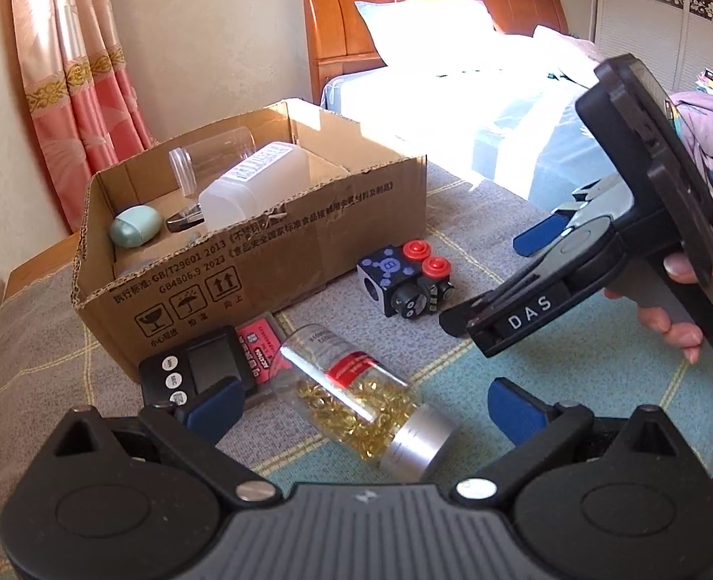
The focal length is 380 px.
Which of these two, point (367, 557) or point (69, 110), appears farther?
point (69, 110)

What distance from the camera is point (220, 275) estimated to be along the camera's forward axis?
0.21 metres

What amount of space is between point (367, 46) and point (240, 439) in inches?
57.26

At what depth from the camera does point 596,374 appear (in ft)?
0.66

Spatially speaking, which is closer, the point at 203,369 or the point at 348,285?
the point at 203,369

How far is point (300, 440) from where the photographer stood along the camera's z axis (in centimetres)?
19.2

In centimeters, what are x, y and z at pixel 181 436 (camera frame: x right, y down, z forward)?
(-4.1, 3.4, 7.7)

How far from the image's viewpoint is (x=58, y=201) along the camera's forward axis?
663 mm

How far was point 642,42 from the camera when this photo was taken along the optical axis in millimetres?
1800

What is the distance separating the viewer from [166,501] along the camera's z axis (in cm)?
5.2

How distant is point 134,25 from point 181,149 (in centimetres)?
109.4

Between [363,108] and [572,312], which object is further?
[363,108]

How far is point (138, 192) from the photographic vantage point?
0.37 m

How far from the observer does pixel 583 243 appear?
5.72 inches

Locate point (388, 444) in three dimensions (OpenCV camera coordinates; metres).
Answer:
(0.013, 0.065, 0.149)

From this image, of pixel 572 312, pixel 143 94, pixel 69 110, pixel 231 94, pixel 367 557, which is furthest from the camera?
pixel 231 94

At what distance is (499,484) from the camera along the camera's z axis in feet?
0.20

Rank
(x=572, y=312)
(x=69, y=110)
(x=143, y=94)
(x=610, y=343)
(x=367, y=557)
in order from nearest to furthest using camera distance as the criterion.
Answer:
(x=367, y=557) → (x=610, y=343) → (x=572, y=312) → (x=69, y=110) → (x=143, y=94)

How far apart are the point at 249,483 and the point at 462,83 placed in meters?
1.34

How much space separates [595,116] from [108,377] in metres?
0.32

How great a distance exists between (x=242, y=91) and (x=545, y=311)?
1472 millimetres

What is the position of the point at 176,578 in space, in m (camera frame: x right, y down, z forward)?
(-0.026, 0.040, 0.036)

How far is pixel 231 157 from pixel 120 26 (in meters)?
1.11
